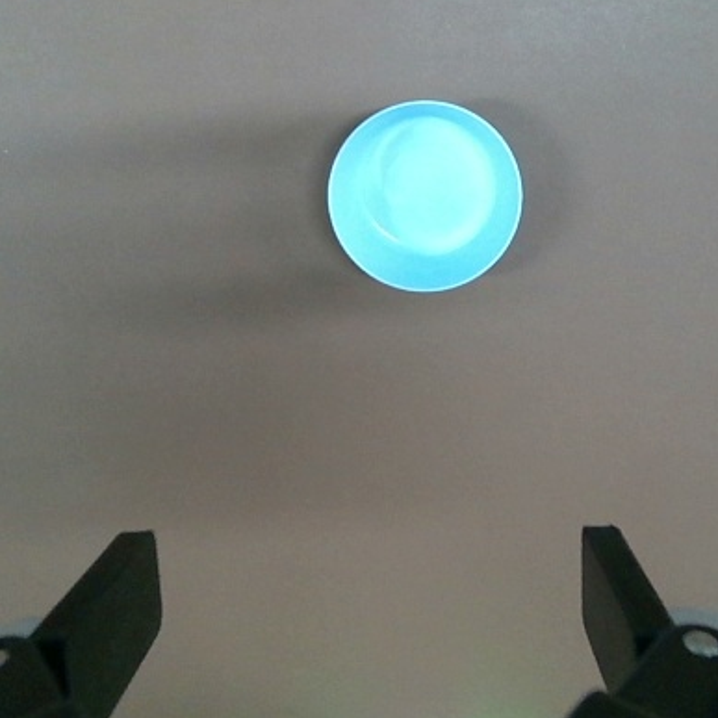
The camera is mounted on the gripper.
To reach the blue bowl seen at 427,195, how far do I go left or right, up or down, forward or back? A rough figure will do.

The move is 1 in right, 3 in up and 13 in forward.

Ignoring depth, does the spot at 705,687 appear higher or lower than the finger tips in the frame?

In the frame, the spot at 705,687 appears lower than the finger tips.

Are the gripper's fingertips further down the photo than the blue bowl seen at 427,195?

Yes.

